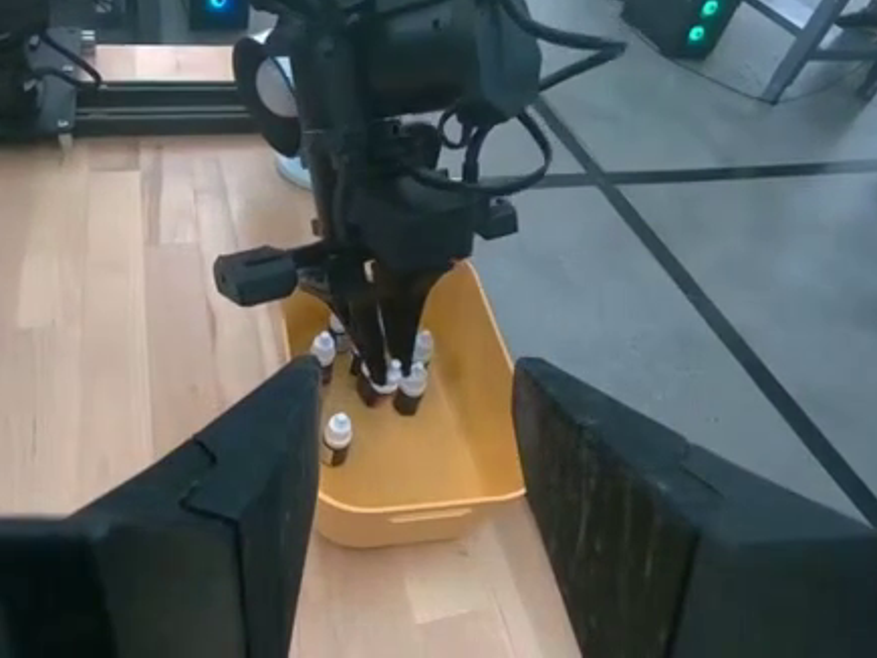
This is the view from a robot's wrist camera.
<question>Is the white-capped bottle near (335, 445) within a radius of 20 centimetres around the gripper fingertips?
A: Yes B: No</question>
<answer>B: No</answer>
